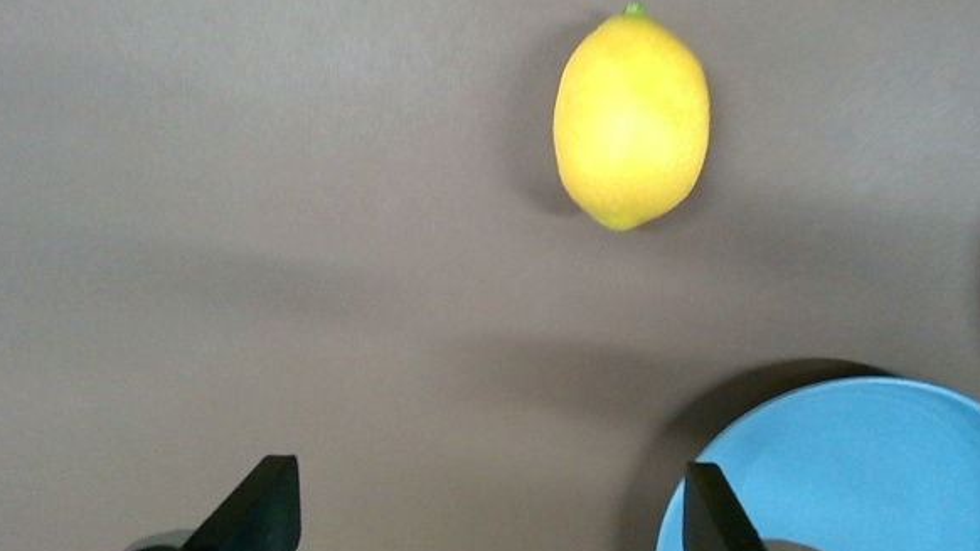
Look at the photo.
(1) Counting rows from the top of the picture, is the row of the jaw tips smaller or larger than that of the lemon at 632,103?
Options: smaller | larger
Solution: larger
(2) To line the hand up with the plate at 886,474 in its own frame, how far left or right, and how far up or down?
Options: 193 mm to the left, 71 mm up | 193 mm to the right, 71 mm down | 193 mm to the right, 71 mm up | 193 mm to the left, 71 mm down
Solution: 193 mm to the right, 71 mm down
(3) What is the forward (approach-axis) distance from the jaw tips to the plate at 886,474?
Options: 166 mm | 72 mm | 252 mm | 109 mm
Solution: 166 mm
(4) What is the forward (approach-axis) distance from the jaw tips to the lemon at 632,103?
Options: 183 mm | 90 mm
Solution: 90 mm
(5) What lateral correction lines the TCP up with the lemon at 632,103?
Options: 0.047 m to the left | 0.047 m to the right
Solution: 0.047 m to the right
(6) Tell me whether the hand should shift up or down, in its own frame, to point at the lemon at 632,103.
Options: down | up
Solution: up
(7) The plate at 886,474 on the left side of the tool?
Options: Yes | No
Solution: No
